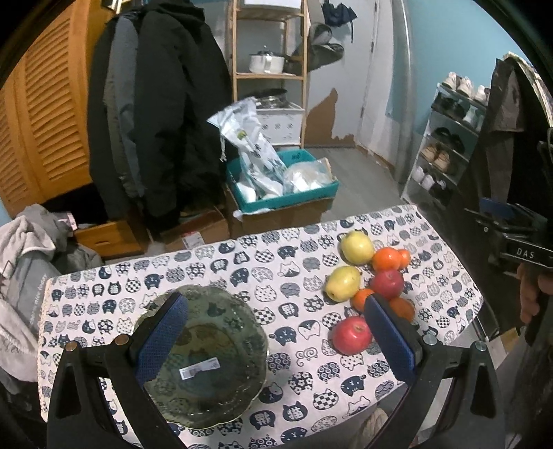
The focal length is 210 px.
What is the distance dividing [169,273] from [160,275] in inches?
0.80

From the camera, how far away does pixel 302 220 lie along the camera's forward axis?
0.767m

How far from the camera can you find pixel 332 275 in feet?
1.280

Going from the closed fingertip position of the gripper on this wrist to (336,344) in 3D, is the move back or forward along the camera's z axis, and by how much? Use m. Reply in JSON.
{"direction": "forward", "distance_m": 0.173}

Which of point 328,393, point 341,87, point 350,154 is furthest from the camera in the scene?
point 350,154

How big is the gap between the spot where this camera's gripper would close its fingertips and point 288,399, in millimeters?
245

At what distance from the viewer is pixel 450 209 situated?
30.82 inches

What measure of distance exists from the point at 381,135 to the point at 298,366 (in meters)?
1.985

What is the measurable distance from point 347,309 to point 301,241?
186mm

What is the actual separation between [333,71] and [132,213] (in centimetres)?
176.3

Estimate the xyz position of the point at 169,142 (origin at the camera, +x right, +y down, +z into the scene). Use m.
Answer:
(-0.300, -0.258, 0.508)

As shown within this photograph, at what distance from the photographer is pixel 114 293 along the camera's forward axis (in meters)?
0.360

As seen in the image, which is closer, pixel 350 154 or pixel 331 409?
pixel 331 409

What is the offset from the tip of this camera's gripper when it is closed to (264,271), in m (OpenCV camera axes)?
(-0.020, 0.043, 0.291)

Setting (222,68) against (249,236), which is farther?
(222,68)

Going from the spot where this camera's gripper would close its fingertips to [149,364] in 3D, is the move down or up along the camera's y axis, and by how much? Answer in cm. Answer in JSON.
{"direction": "down", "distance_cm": 2.0}

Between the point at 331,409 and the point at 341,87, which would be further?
the point at 341,87

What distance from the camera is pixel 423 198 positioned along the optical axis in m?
1.161

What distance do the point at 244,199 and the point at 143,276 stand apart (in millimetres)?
358

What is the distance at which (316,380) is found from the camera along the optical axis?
276mm

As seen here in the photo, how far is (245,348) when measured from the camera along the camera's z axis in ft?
1.020

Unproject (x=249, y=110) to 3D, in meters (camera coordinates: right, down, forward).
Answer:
(-0.088, -0.423, 0.638)

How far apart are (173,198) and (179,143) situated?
17.9 centimetres

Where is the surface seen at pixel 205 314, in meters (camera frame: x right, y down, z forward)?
(-0.131, 0.152, 0.363)

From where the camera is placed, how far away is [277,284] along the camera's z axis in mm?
408

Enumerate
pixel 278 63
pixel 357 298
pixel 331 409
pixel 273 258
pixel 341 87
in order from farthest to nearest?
pixel 341 87 → pixel 278 63 → pixel 273 258 → pixel 357 298 → pixel 331 409

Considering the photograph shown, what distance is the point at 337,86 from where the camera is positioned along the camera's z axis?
1.446 m
